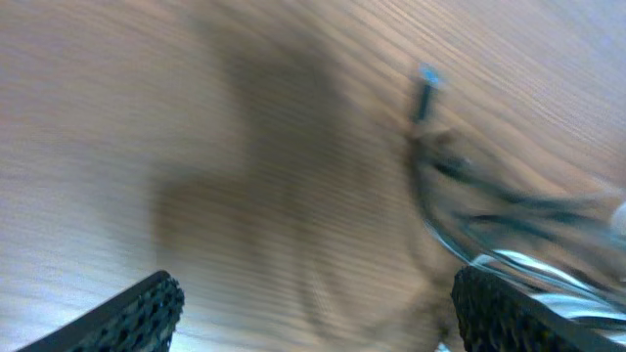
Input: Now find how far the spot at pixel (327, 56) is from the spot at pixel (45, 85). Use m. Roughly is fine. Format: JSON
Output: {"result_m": 0.15}
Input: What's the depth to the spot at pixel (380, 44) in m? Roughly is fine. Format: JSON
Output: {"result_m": 0.22}
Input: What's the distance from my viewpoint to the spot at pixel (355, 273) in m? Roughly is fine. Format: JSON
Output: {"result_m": 0.19}
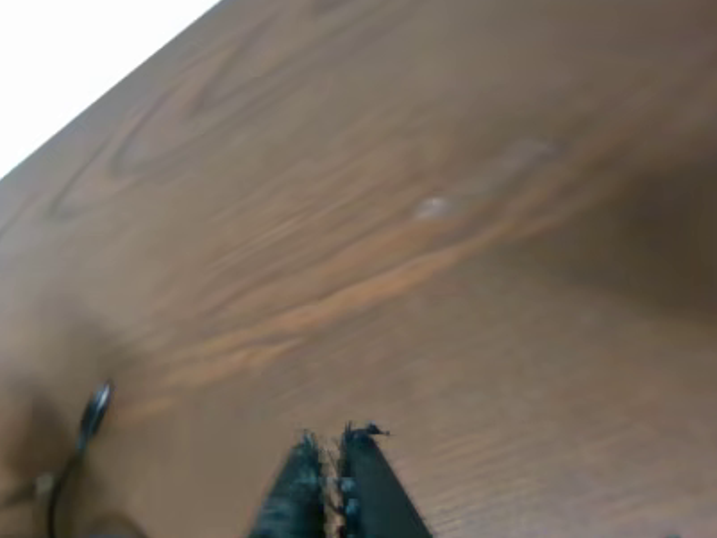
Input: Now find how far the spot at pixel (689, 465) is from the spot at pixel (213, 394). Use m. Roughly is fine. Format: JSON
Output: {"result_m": 0.27}
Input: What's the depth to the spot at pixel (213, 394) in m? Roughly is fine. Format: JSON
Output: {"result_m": 0.39}
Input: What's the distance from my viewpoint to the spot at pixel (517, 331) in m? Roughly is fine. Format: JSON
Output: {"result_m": 0.31}
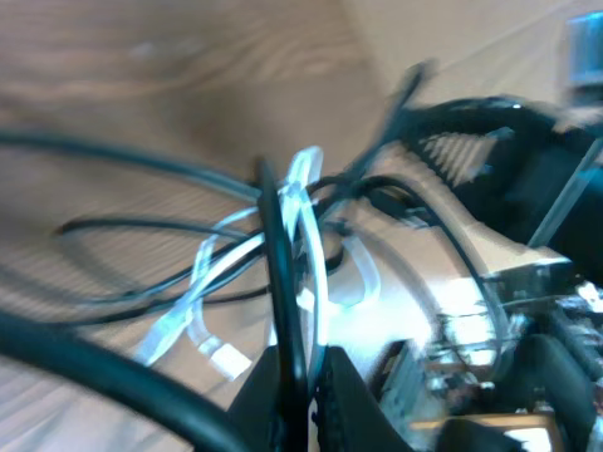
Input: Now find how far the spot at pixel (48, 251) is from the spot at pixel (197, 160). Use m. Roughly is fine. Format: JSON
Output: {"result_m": 0.16}
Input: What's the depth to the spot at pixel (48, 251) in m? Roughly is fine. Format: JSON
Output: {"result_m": 0.26}
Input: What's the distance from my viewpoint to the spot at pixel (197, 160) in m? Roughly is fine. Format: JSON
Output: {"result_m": 0.38}
